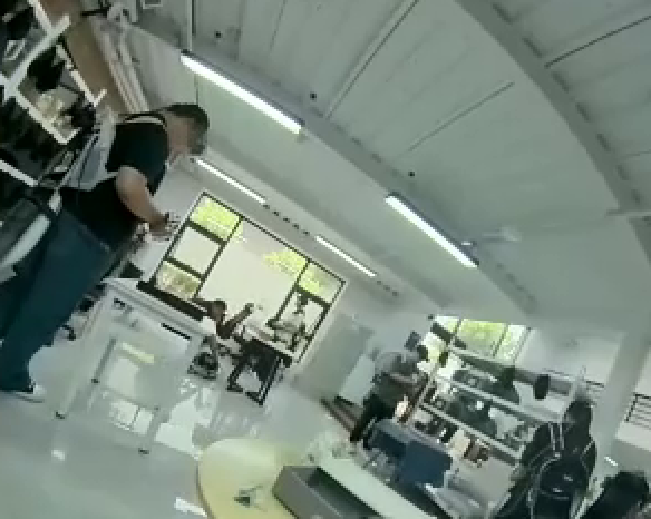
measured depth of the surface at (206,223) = 16.5 ft.
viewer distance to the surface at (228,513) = 1.2 ft.
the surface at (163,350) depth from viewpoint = 5.3 ft.
